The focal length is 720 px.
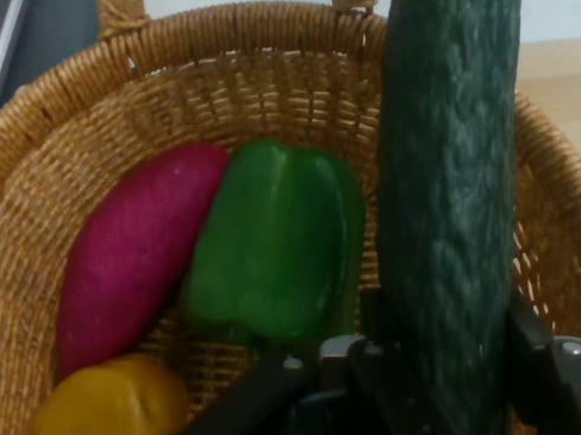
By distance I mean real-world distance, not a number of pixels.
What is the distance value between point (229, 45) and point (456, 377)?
0.187m

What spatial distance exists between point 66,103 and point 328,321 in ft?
0.449

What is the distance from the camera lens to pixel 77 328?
0.916 feet

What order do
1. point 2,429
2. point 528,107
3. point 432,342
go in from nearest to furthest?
point 432,342 < point 528,107 < point 2,429

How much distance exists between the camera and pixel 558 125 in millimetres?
325

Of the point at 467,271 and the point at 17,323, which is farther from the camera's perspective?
the point at 17,323

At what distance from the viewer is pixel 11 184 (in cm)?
29.2

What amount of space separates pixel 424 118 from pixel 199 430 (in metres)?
0.080

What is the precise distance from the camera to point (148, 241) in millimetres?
278

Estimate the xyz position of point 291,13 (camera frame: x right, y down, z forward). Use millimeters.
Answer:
(0, -79, 276)

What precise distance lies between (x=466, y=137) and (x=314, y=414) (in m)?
0.064

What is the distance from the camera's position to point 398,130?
156 millimetres

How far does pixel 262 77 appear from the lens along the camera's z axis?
304 mm

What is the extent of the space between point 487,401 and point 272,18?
0.591 feet

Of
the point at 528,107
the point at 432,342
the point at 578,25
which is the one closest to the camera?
the point at 432,342

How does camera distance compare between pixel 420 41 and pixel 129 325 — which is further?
pixel 129 325

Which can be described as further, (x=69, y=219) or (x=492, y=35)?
(x=69, y=219)

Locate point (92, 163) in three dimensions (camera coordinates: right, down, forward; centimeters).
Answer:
(-8.4, -2.3, 31.2)

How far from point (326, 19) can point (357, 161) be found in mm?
67

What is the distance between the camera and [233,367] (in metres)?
0.300

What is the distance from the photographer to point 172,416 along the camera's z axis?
0.852 feet

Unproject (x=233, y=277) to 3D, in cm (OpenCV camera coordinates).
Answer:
(-1.9, 2.1, 24.7)

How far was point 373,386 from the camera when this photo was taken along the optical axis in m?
0.119
